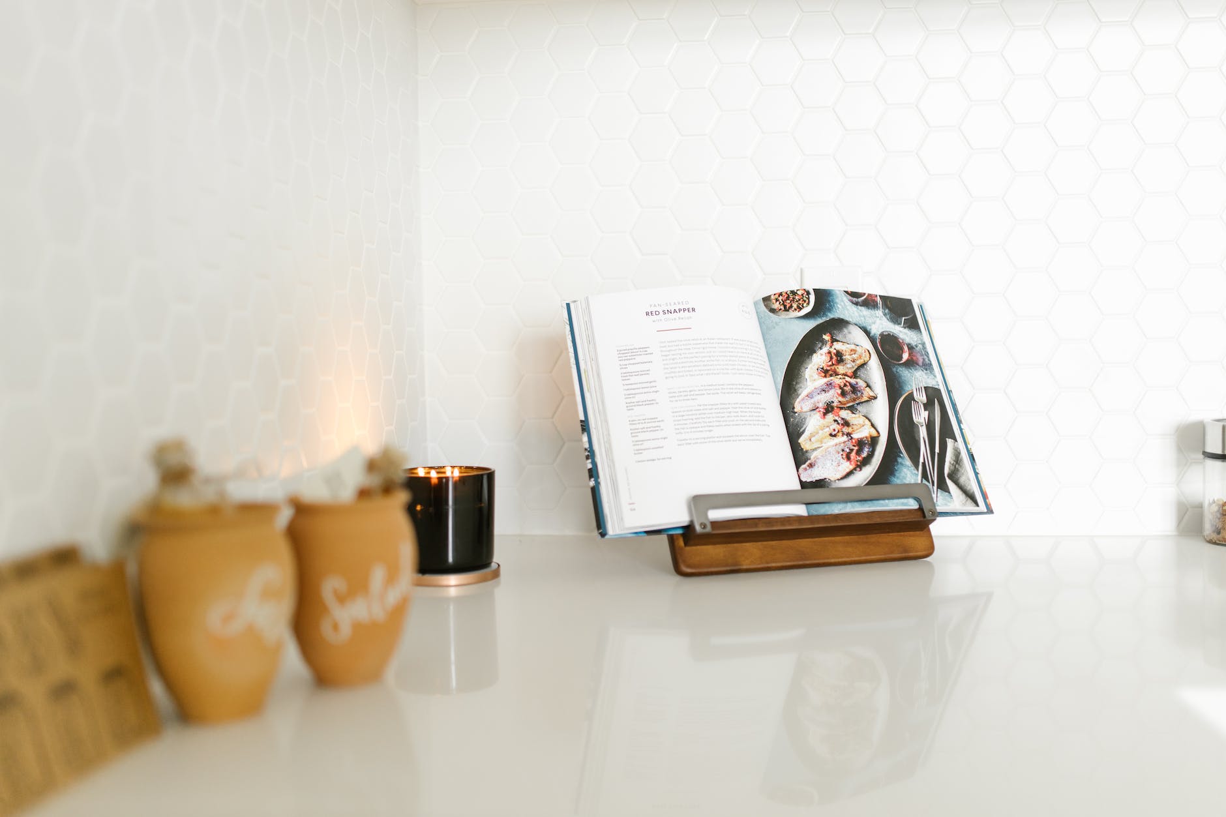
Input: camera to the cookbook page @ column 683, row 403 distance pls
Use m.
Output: 1.3 m
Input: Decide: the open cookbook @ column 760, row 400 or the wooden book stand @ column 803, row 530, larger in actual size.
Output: the open cookbook
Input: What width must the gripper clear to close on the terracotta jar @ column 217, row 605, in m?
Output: 0.1 m
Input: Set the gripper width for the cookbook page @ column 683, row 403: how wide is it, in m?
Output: 0.2 m
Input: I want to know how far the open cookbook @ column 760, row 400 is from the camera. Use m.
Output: 1.3 m
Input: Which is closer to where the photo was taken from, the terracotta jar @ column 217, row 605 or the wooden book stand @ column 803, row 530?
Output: the terracotta jar
